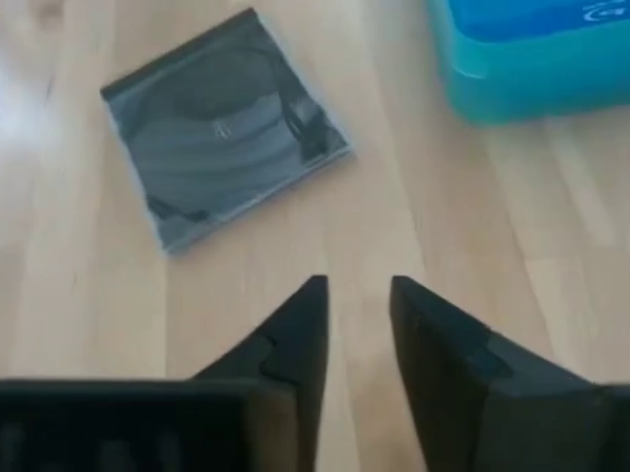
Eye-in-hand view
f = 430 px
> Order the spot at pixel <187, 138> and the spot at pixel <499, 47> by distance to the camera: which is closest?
the spot at pixel <499, 47>
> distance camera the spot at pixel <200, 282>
23.2 cm
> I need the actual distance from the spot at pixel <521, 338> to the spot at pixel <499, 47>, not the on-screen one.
13.1 cm
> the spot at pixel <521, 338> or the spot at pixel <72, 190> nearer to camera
the spot at pixel <521, 338>
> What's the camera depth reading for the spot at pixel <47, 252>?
25.9 cm
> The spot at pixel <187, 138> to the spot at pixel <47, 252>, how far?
11.0 cm
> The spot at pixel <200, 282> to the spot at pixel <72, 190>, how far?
11.7 cm
